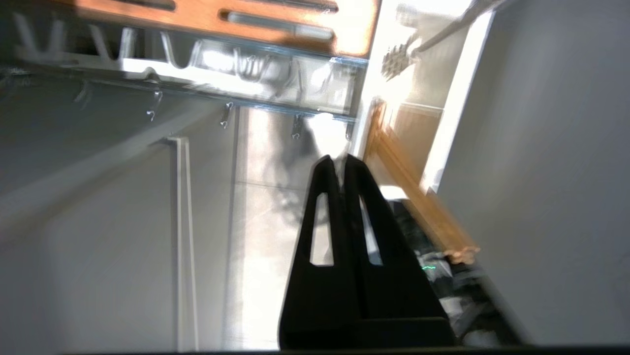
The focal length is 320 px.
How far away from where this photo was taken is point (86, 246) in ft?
0.920

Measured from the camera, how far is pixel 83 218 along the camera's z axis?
0.280m

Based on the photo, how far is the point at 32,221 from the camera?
9.38 inches
